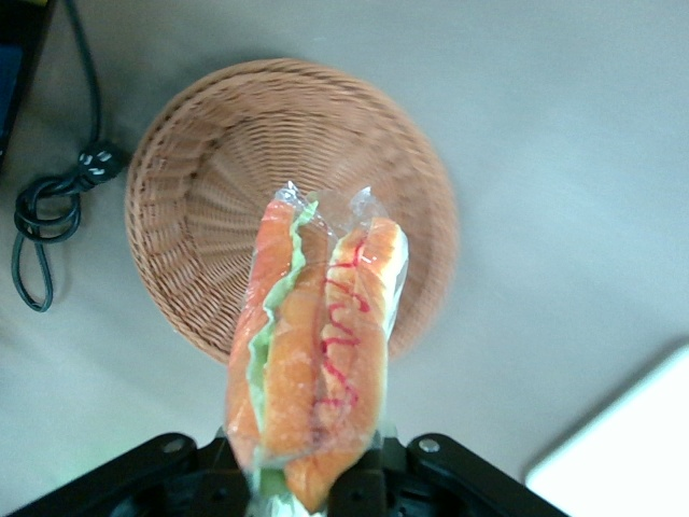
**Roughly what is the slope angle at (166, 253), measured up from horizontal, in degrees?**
59

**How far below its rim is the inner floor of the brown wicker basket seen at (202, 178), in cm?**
4.7

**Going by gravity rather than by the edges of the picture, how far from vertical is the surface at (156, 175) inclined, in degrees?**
32

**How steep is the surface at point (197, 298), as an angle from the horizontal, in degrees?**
56

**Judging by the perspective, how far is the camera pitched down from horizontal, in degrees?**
69

